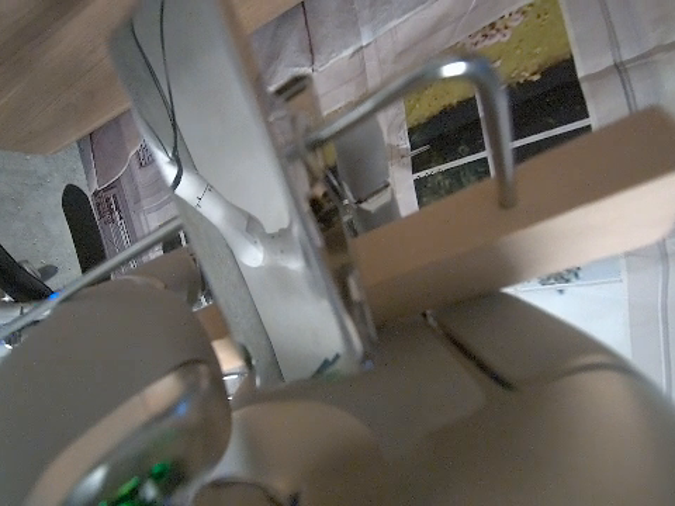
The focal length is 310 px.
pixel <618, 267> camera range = 12 inches
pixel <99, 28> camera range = 15 inches
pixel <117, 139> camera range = 25 inches
